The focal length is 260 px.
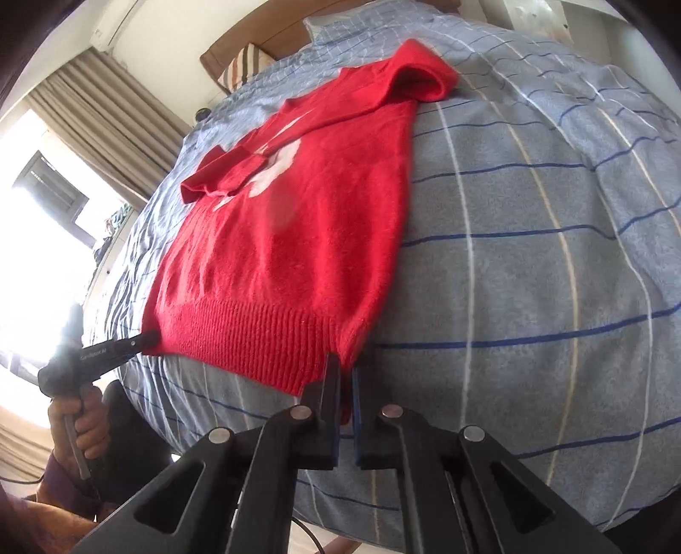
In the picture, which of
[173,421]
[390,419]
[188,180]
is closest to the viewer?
[390,419]

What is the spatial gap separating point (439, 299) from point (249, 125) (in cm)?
65.1

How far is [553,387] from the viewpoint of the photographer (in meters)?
0.08

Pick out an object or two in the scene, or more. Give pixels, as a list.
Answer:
- brown wooden headboard (279, 32)

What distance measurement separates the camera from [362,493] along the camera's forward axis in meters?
0.12

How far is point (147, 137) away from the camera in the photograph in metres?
1.52

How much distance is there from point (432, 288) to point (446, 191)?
2.46 inches

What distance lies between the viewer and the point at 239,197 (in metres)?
0.24

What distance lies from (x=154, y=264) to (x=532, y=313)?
1.611 feet

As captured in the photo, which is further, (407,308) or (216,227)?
(216,227)

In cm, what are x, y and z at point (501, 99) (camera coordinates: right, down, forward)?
(13.6, -16.8, 14.9)

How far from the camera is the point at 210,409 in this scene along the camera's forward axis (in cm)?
18.5

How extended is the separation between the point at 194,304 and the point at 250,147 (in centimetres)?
31.8

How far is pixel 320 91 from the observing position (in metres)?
0.35

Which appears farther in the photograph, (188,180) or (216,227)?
(188,180)

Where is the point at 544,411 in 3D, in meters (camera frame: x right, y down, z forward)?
(0.082, 0.049, 0.076)

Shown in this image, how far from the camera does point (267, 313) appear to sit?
5.96 inches

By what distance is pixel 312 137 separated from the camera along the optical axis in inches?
9.60
